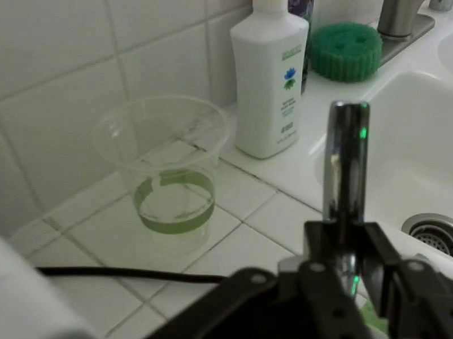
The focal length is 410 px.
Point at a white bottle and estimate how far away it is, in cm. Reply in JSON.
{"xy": [270, 34], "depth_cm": 36.3}
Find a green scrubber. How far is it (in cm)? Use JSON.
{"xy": [346, 43], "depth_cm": 57.8}
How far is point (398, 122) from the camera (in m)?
0.692
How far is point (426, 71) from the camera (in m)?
0.654
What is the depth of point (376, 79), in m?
0.599
